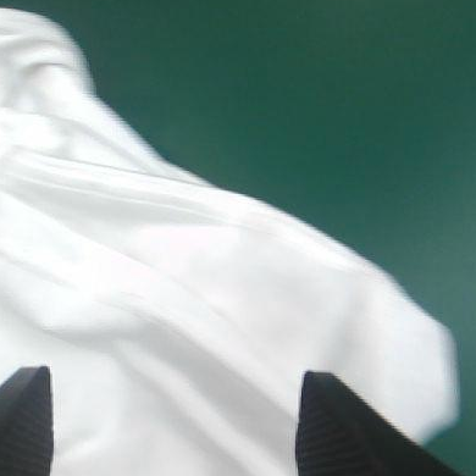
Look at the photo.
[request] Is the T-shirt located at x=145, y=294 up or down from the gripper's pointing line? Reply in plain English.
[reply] You'd move down.
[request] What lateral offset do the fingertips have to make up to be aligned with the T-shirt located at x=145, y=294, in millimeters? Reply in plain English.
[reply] Should be 11 millimetres left.
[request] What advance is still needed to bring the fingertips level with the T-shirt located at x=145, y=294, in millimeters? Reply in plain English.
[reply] About 135 millimetres, forward only.
